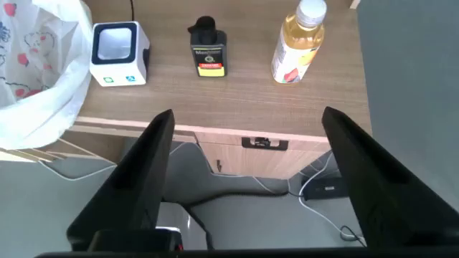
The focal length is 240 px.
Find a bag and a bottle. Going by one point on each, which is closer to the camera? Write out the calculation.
Bag: at (45, 25), depth ≈ 52.0 cm
Bottle: at (208, 41), depth ≈ 40.9 cm
Comparison: 40.9 < 52.0
Closer: bottle
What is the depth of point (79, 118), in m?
0.467
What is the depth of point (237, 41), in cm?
54.7
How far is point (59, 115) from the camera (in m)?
0.448
